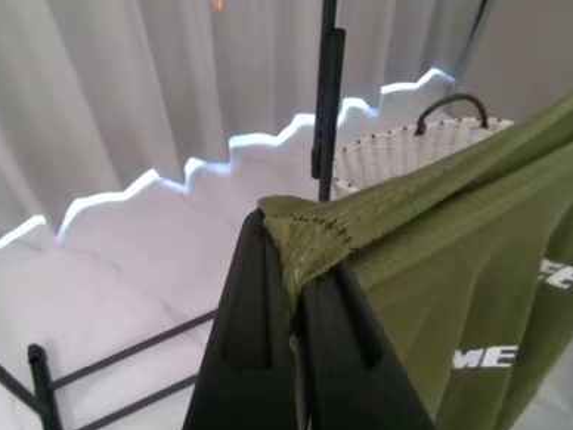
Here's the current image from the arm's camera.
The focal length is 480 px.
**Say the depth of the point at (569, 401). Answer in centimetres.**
112.2 cm

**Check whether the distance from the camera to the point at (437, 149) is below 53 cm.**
no

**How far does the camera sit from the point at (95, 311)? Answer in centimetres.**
124.9 cm

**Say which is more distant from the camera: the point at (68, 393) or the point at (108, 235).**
the point at (108, 235)

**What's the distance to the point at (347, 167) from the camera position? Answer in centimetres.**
105.2 cm

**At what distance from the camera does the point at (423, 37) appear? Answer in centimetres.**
179.0 cm

